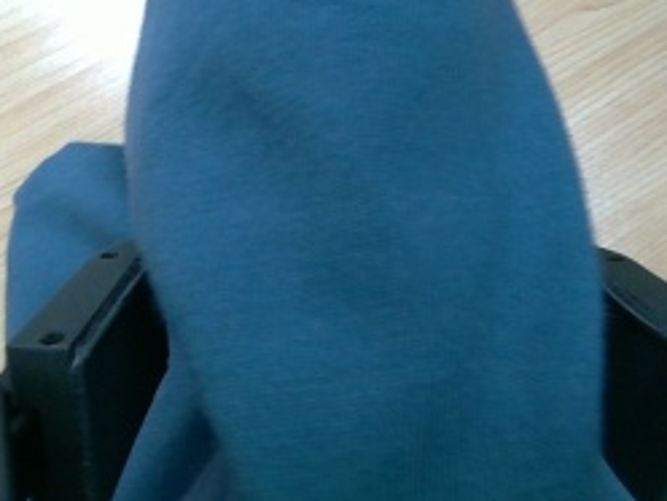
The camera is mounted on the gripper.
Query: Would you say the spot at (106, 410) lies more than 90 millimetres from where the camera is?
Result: No.
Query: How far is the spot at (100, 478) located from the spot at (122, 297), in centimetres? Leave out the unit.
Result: 2.4
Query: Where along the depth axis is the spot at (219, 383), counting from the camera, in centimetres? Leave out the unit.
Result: 6.0
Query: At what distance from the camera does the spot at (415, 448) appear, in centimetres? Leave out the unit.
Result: 5.9
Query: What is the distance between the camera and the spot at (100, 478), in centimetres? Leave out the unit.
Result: 7.2
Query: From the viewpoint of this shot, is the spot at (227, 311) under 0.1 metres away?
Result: Yes.
